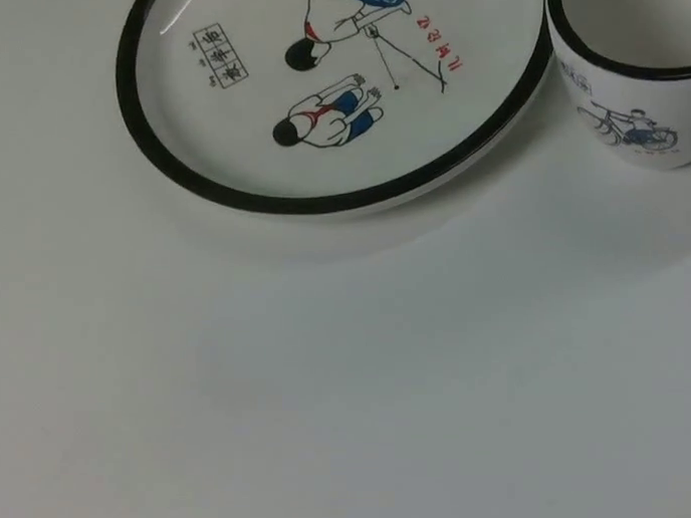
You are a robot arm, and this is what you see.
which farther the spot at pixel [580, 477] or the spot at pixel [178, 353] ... the spot at pixel [178, 353]
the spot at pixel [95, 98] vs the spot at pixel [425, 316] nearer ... the spot at pixel [425, 316]
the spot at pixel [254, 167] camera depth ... 0.371 m
